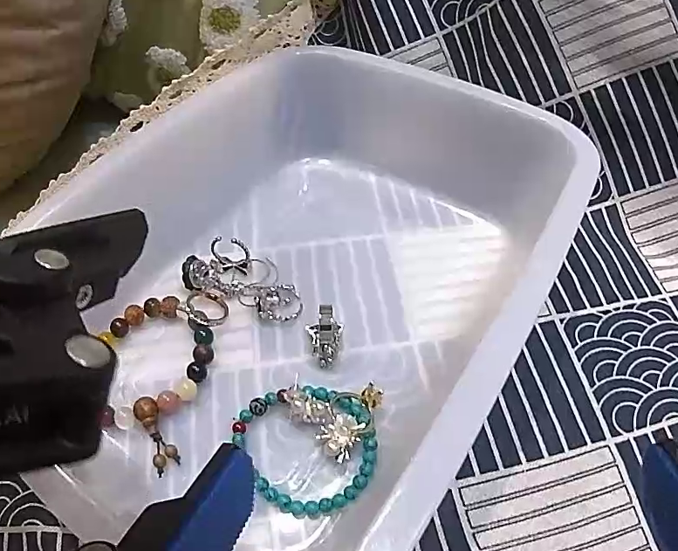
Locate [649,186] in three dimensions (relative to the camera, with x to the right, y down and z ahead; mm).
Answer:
(190, -58, 291)

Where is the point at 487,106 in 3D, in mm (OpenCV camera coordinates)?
(80, -95, 281)

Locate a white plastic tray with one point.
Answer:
(534, 242)

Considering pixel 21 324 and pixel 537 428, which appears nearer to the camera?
pixel 21 324

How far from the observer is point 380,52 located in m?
0.341

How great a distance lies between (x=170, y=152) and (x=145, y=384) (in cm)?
11.8

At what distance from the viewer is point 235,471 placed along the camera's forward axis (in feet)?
0.350

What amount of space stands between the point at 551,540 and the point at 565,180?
16.4 cm

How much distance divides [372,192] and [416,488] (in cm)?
22.1

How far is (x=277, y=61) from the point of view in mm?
318

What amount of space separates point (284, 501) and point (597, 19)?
30.6cm

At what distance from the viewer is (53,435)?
0.241 ft

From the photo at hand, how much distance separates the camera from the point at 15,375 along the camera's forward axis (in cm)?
6.7

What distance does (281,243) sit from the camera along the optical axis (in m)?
0.303

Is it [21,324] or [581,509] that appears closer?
[21,324]

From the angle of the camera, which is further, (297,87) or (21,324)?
(297,87)

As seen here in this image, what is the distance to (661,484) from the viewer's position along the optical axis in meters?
0.087

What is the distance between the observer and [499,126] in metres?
0.282
